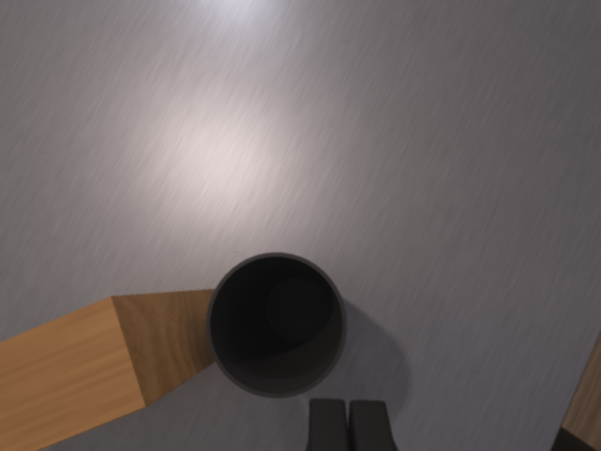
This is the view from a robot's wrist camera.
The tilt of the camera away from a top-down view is 10°.
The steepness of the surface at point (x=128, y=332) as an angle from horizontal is 90°.
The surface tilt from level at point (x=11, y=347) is 0°.
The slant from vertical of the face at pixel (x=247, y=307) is 7°.
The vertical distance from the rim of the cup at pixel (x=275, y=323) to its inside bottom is 9.8 centimetres.
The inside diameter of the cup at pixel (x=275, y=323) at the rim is 6.6 centimetres.
